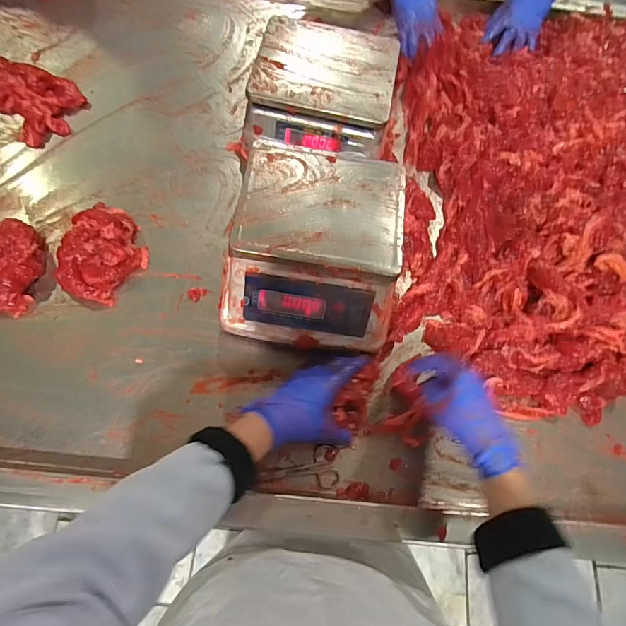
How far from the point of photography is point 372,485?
1.742ft

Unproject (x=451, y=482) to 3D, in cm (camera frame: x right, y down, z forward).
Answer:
(18.2, 22.3, 54.4)

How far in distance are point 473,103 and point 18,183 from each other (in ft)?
2.622

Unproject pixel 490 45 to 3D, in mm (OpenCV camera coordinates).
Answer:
(353, -531, 819)

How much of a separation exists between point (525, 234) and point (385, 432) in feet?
1.197

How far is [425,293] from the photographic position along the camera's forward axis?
0.632 metres

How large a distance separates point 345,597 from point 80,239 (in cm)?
54.4

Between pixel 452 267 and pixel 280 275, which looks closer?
pixel 280 275

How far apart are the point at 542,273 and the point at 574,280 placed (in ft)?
0.159

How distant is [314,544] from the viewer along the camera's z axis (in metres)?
0.521

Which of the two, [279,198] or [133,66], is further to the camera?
[133,66]

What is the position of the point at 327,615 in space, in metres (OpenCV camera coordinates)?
(0.010, 0.204, 0.279)

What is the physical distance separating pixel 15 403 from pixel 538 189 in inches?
32.46

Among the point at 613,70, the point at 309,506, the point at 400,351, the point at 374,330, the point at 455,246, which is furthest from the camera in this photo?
the point at 613,70

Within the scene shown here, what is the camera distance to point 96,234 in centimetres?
59.0

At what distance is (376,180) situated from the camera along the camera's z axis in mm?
537

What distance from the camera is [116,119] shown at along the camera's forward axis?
28.58 inches

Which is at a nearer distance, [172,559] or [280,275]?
[172,559]

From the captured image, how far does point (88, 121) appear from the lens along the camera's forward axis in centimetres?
71.9

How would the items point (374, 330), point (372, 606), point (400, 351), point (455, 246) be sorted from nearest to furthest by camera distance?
point (372, 606)
point (374, 330)
point (400, 351)
point (455, 246)

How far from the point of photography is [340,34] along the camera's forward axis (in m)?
0.690

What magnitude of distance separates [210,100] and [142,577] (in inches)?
29.43

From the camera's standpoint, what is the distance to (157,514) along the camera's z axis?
33.5 cm
